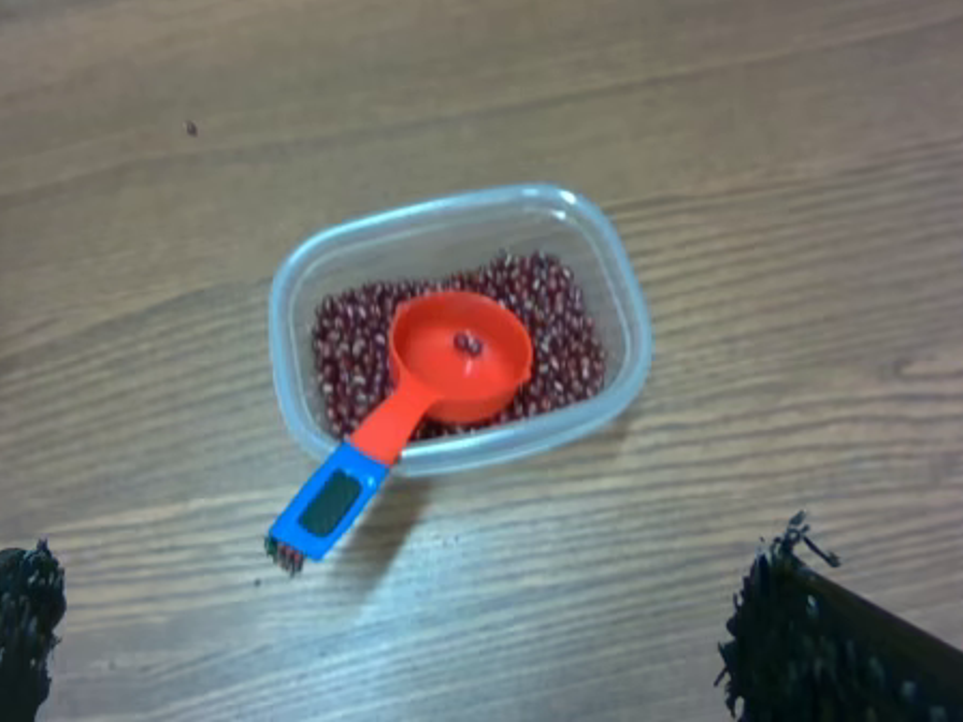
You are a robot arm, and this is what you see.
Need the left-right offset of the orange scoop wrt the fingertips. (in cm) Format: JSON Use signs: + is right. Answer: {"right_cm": 2.6}
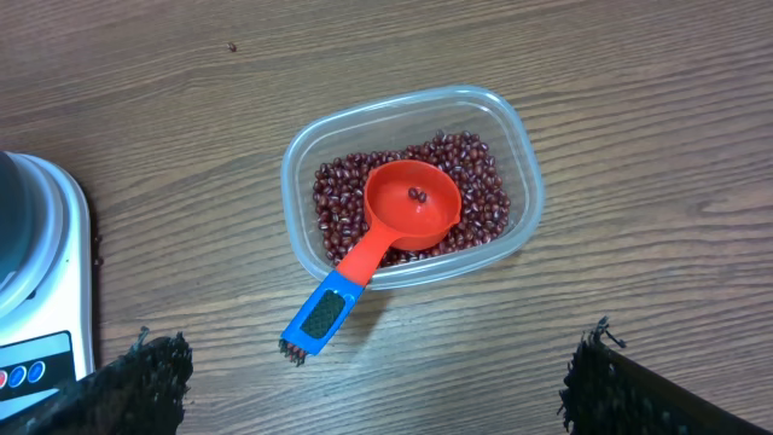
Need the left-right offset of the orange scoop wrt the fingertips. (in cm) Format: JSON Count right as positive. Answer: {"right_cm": 1.7}
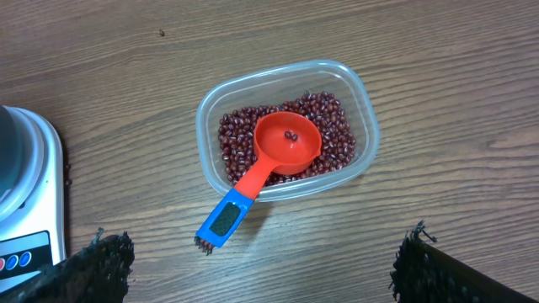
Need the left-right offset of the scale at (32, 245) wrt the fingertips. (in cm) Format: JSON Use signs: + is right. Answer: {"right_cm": -25.0}
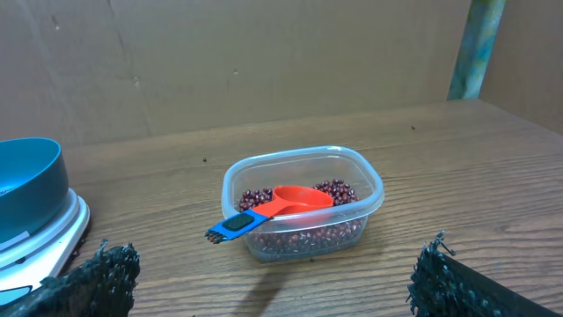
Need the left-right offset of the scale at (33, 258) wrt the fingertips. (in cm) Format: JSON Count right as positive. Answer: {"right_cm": -25.7}
